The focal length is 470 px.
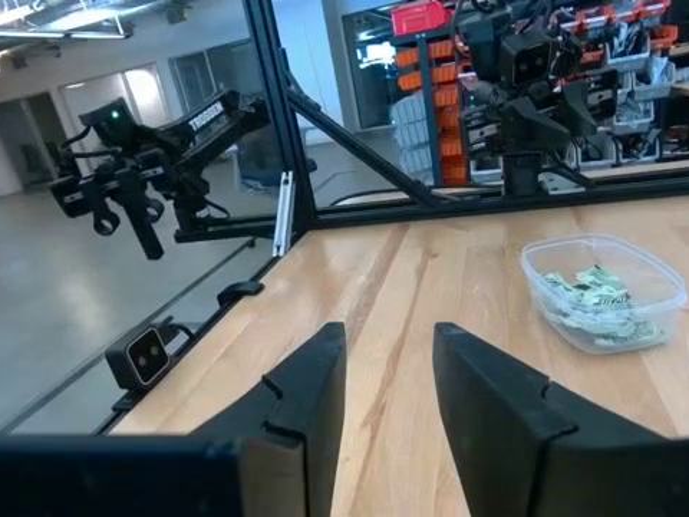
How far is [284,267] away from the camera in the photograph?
26.45 inches

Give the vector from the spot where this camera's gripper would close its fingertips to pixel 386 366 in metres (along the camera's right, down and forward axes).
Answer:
(0.026, 0.074, 0.291)

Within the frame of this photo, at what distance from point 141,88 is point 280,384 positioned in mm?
5069

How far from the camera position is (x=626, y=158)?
205.0cm

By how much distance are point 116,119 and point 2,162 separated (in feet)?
16.684

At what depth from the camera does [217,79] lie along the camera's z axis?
4.418 meters

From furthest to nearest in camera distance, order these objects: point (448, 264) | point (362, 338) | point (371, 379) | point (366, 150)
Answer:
point (366, 150)
point (448, 264)
point (362, 338)
point (371, 379)

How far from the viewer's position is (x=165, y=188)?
788 millimetres

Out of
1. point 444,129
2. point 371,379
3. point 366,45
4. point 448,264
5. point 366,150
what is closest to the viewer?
point 371,379

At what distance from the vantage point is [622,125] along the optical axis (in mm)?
1999

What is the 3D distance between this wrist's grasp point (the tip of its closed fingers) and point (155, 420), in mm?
349

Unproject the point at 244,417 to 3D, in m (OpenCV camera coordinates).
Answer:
(-0.013, 0.021, 0.062)

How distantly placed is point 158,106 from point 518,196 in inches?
178.52

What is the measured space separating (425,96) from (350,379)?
95.43 inches

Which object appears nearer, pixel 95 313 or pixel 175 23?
pixel 95 313

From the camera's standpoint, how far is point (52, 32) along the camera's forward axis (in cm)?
428.6

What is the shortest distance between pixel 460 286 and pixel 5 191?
5.645 metres

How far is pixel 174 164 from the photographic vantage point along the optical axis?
805 millimetres

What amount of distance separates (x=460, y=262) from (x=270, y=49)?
1.393 feet

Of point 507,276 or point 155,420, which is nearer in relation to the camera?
point 155,420

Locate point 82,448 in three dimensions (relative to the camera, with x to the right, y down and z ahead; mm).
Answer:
(-20, 14, 34)

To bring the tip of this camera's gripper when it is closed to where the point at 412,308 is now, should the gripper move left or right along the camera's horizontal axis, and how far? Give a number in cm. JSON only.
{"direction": "right", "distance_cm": 6.1}

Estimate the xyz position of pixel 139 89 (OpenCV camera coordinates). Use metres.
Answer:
(-1.974, -1.627, 4.451)

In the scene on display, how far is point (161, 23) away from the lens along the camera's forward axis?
4.302 metres

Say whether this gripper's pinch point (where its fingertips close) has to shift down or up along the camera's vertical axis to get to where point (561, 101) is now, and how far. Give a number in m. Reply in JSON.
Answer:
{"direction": "up", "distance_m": 0.194}

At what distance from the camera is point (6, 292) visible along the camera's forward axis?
11.096 ft

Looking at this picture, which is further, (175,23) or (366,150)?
(175,23)
